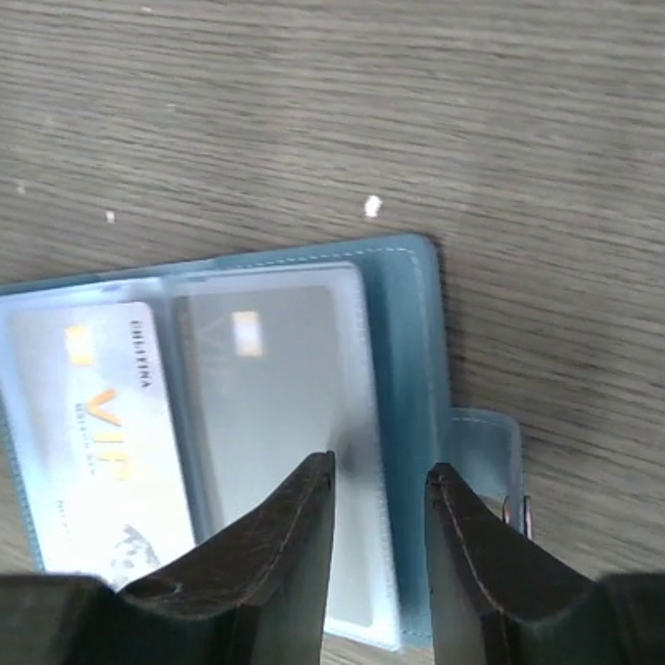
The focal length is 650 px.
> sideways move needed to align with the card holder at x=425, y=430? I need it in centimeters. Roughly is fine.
1 centimetre to the right
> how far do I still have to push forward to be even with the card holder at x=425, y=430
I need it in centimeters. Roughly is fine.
1 centimetre
